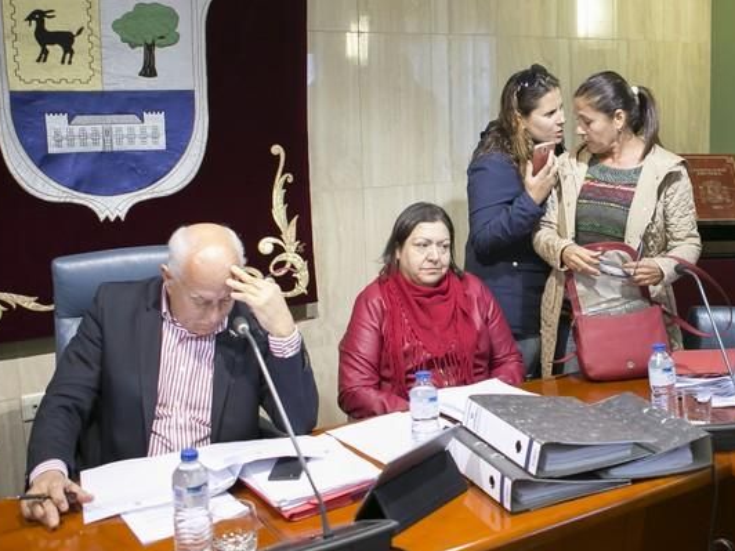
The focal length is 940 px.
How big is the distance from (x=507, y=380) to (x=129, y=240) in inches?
49.4

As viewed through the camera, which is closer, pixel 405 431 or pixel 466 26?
pixel 405 431

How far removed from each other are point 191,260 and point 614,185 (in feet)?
4.29

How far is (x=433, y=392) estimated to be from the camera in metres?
1.93

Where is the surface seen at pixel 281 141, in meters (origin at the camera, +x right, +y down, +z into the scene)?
(-0.29, -0.45, 3.15)

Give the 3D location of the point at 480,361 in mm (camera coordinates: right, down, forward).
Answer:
(306, 233, 2554)

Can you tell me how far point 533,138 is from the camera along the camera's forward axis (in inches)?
110

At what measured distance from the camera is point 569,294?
2575 millimetres

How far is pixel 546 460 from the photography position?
5.49ft

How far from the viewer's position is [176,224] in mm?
3003

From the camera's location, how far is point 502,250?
2846 mm

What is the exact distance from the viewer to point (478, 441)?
71.5 inches

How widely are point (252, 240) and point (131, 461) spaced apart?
54.8 inches

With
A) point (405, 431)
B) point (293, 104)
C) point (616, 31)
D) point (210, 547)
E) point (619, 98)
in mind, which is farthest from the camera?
point (616, 31)

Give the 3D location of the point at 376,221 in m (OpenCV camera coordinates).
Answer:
(0.03, -0.20, 3.45)

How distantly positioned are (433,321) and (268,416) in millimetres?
516

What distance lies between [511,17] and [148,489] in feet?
8.35

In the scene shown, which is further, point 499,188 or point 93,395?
point 499,188

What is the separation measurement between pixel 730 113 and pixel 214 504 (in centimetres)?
324

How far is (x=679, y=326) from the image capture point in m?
2.63

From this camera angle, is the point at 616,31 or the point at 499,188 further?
the point at 616,31

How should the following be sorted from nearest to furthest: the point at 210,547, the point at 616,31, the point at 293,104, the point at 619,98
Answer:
the point at 210,547
the point at 619,98
the point at 293,104
the point at 616,31

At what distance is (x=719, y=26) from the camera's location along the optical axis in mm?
4124
